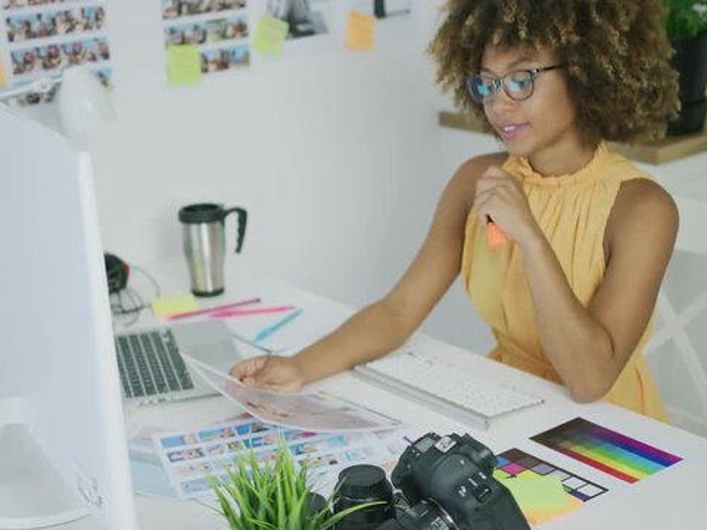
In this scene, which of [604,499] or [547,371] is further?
[547,371]

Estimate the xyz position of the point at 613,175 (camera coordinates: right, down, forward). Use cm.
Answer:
(42, -14, 191)

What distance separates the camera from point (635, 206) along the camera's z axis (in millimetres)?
1837

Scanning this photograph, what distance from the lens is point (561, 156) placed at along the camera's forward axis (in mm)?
1946

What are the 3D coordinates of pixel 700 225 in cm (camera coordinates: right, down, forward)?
(59, -7, 201)

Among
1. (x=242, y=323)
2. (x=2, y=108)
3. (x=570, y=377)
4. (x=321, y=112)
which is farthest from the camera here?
(x=321, y=112)

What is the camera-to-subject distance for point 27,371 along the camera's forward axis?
52.3 inches

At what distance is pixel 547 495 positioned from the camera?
1429mm

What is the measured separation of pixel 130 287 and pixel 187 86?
16.8 inches

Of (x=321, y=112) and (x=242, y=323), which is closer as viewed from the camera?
(x=242, y=323)

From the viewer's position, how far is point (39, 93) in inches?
83.7

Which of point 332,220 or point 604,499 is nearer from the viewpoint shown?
point 604,499

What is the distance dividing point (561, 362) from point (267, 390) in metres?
0.44

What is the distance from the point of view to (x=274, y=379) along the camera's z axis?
1.79 metres

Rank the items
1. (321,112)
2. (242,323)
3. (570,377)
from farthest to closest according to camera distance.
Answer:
(321,112), (242,323), (570,377)

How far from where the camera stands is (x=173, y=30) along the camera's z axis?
232cm

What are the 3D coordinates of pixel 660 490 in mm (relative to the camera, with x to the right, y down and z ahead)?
(370, 273, 1436)

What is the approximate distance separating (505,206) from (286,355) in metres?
0.43

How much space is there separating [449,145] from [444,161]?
1.9 inches

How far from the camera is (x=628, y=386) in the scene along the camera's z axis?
76.5 inches

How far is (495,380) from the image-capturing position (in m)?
1.78

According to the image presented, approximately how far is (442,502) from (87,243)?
1.39 feet

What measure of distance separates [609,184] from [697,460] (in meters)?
0.54
